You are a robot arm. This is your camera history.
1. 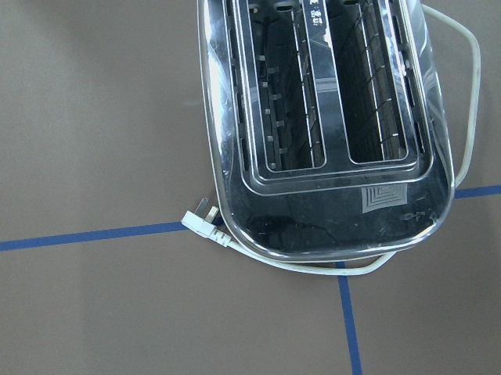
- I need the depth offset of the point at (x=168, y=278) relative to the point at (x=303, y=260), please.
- My estimate is 16.9 cm.
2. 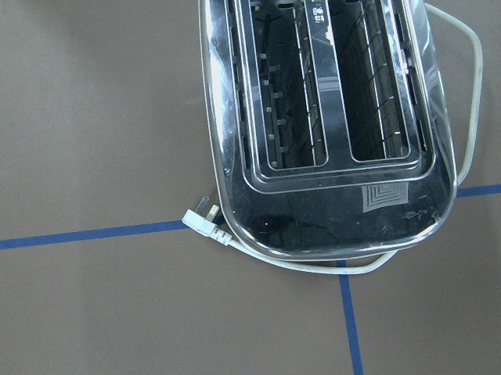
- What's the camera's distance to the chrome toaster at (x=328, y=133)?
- About 22.8 cm from the camera.
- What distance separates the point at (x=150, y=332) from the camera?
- Looks like 38.0 cm.
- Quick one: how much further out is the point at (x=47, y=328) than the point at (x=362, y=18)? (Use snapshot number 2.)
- The point at (x=47, y=328) is farther by 9.8 cm.
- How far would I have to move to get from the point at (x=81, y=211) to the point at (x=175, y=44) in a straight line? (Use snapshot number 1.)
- roughly 22.6 cm
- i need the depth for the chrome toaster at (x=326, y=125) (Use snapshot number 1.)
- The depth is 23.0 cm.
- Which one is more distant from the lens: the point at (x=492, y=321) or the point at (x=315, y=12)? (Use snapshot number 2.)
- It's the point at (x=492, y=321).
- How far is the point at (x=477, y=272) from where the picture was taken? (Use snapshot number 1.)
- 39.6 cm.
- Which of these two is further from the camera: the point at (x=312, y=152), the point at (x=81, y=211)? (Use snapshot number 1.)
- The point at (x=81, y=211) is further away.
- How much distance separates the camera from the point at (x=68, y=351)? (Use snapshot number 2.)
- Somewhere near 37.6 cm.
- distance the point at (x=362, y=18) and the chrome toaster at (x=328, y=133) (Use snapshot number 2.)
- Around 11.9 cm.
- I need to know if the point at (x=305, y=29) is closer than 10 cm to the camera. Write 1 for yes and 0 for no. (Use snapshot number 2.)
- 0
